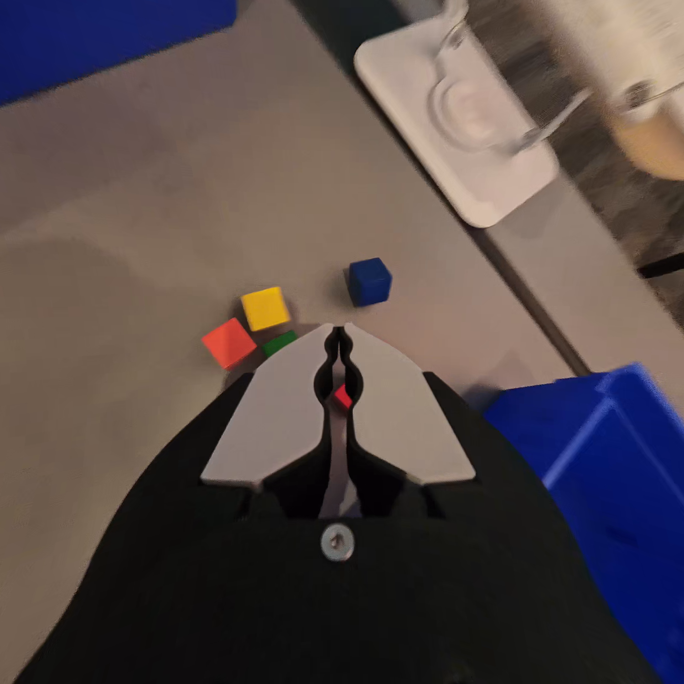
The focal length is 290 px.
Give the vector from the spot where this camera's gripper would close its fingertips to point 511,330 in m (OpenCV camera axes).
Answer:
(0.171, -0.005, 0.142)

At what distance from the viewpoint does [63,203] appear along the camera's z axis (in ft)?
0.66

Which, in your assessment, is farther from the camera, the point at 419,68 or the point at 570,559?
the point at 419,68

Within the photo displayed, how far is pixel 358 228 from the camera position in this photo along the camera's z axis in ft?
0.85

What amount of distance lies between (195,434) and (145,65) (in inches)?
12.47

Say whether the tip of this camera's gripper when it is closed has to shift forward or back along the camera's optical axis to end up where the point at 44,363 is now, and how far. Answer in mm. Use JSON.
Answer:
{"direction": "forward", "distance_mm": 37}

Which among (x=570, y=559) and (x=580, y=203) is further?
(x=580, y=203)

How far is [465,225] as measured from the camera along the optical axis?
0.971ft

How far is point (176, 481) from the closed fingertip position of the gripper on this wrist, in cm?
9.6

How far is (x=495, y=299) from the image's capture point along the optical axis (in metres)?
0.29

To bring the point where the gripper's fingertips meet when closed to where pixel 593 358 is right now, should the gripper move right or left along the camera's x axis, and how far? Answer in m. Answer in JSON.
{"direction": "right", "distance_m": 0.274}

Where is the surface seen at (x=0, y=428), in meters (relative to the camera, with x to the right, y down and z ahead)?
(-0.203, 0.052, 0.171)

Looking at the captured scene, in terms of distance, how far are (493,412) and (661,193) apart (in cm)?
241.3

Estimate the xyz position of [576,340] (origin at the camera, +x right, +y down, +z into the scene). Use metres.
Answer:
(0.252, -0.002, 0.308)

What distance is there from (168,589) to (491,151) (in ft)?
1.36

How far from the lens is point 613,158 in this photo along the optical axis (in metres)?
1.60

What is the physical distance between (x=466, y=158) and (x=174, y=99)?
27.7 centimetres

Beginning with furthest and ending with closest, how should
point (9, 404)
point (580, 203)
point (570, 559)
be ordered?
1. point (580, 203)
2. point (9, 404)
3. point (570, 559)

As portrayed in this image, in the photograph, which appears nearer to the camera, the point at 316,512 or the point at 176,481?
the point at 176,481

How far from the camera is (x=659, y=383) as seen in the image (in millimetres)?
330

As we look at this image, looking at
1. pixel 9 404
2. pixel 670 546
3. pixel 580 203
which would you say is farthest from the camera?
pixel 580 203

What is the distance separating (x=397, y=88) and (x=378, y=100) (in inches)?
1.00

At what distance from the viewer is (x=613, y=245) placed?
1.150ft

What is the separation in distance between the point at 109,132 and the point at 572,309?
1.494ft

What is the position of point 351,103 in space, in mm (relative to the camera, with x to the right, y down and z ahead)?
(10, -233, 280)

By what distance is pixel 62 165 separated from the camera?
203 mm

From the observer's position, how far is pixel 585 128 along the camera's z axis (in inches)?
62.18
